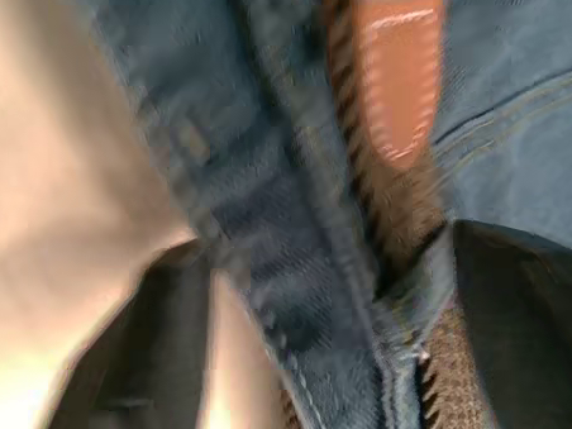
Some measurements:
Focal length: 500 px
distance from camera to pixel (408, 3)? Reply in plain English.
The picture puts pixel (408, 3) at a depth of 89 mm.
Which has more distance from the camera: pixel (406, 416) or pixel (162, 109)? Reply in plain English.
Between pixel (162, 109) and pixel (406, 416), the greater distance from the camera belongs to pixel (406, 416).
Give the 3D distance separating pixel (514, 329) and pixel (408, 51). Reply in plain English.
Straight-line distance, pixel (514, 329) to pixel (408, 51): 52 mm.
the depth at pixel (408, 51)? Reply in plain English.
The picture puts pixel (408, 51) at a depth of 93 mm.
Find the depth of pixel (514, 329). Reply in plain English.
The camera depth at pixel (514, 329) is 76 mm.
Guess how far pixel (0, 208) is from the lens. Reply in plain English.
The distance from the camera to pixel (0, 208) is 90 mm.
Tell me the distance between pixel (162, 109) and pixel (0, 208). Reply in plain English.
Measured in 3D, the distance from pixel (162, 109) to pixel (0, 208) is 34 mm.
